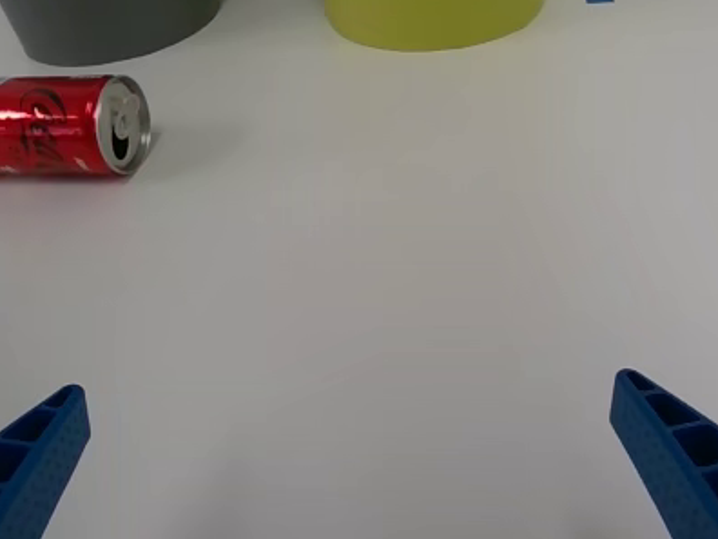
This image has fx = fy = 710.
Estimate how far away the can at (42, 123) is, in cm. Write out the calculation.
Physical span ≈ 5.3 cm
Endpoints: (42, 77), (42, 176)
Span in pixels = 176 - 77 = 99 px
Distance = focal length * physical span / span in pixels = 710 * 5.3 / 99 = 38.0 cm
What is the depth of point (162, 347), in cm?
28.1
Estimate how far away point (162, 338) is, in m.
0.29
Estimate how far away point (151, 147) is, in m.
0.41
